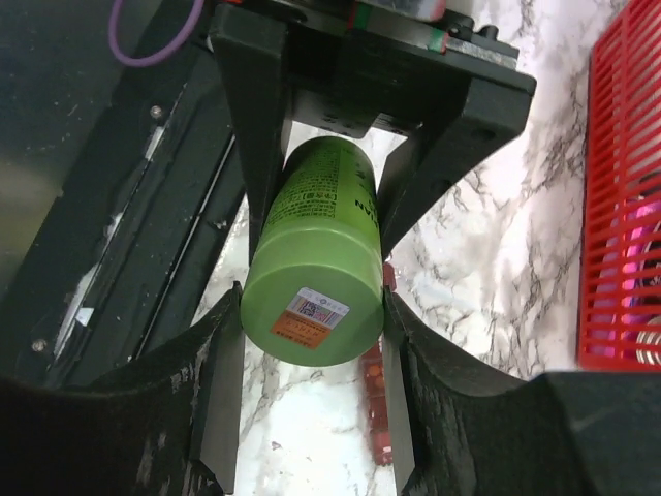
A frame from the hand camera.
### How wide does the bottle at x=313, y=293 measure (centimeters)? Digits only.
4.4

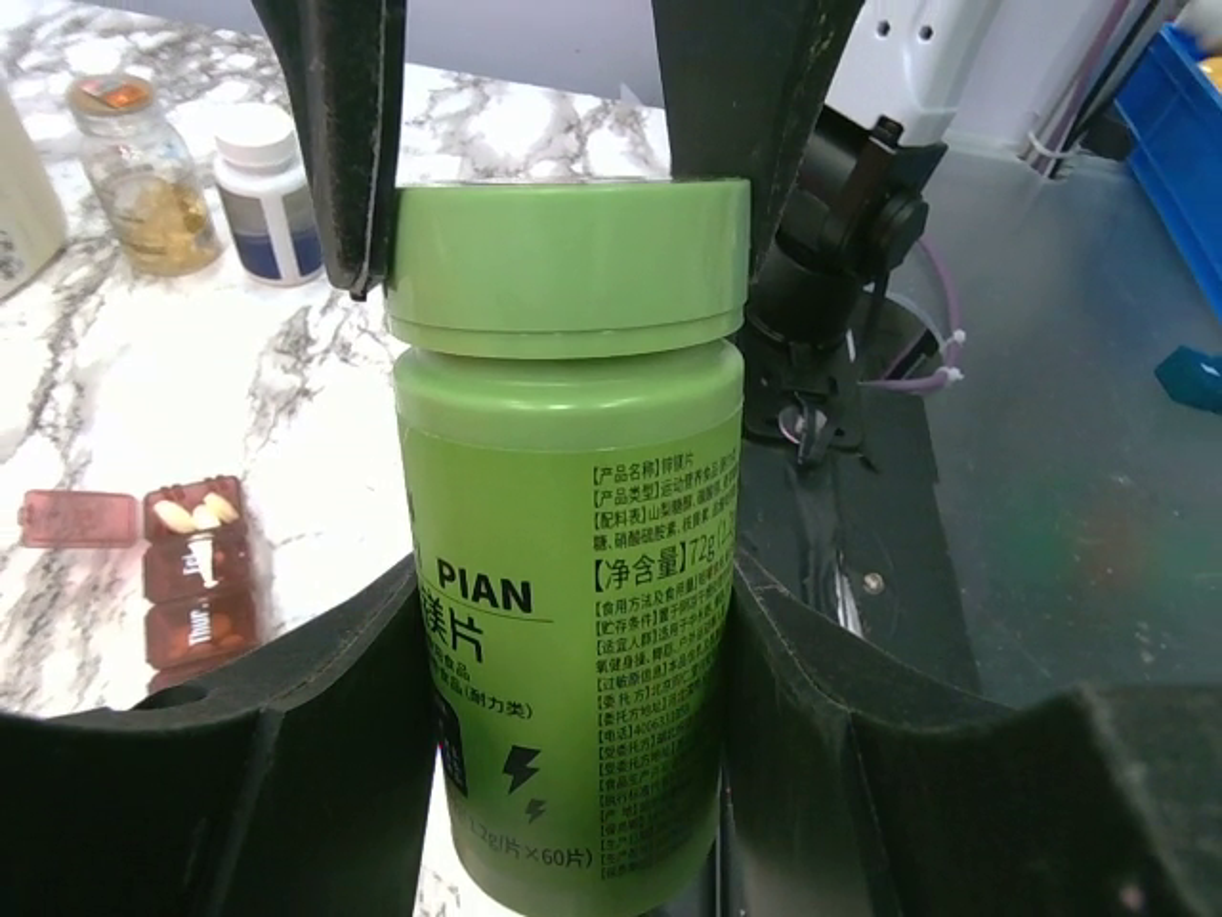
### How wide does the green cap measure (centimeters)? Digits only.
1.8

